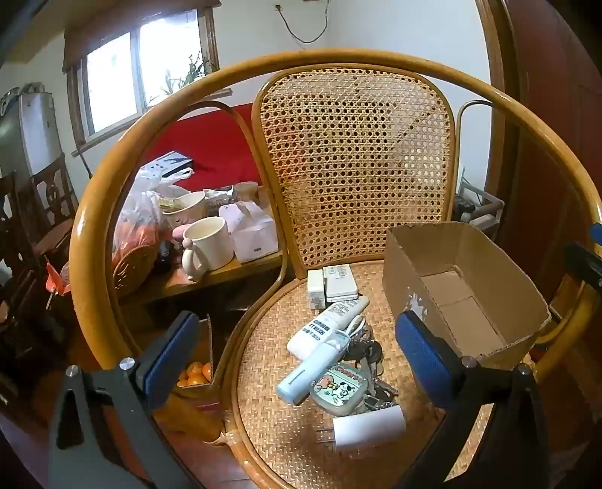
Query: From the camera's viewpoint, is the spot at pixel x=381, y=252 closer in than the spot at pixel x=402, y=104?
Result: no
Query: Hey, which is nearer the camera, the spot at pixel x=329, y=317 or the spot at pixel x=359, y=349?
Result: the spot at pixel x=359, y=349
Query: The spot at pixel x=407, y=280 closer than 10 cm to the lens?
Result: no
